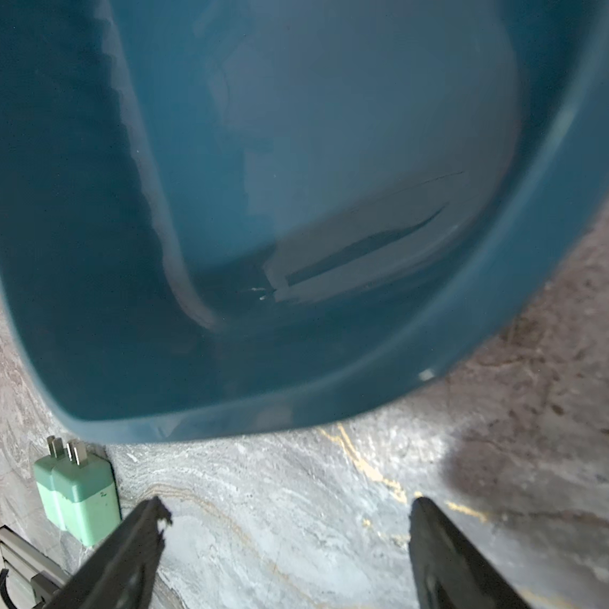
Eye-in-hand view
[request] If the camera were level and pointing due north, would the green plug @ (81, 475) be toward the west or east?
[reply] west
[request] Suppose a hand presses on the camera-view right side of the green plug and shoves it sideways; will the green plug go toward the gripper or away from the gripper?
[reply] away from the gripper
